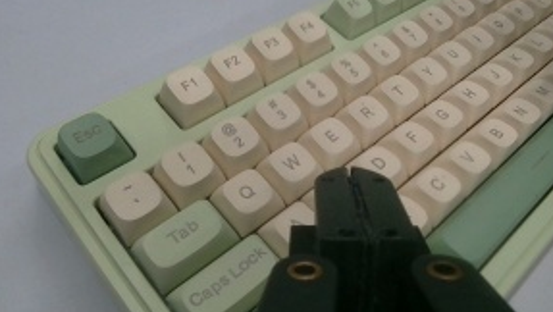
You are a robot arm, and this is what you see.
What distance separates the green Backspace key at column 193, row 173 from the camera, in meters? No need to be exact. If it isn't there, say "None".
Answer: None
Locate the keyboard and estimate the distance from the camera (meters). If it isn't there, say "None".
Answer: column 359, row 93, 0.17 meters
What's the distance from my viewpoint to point column 89, row 311, in meters? No need to be exact.
Answer: The picture puts point column 89, row 311 at a depth of 0.14 meters.
Point column 430, row 156 vs point column 149, row 187: is the first one nearer the camera? Return a boolean.
Answer: False
